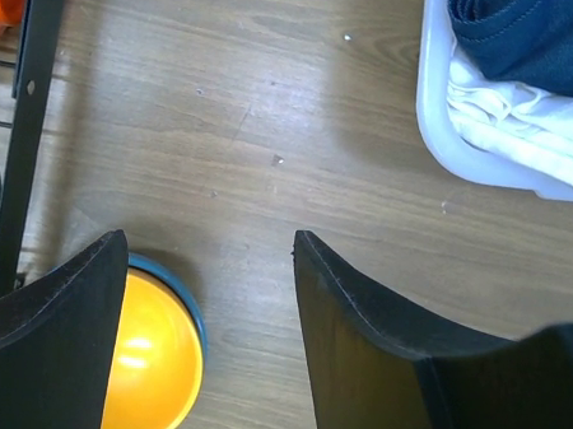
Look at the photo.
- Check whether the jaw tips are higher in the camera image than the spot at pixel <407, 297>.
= yes
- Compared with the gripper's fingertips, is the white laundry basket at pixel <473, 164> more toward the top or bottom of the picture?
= top
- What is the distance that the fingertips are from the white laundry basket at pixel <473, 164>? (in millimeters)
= 144
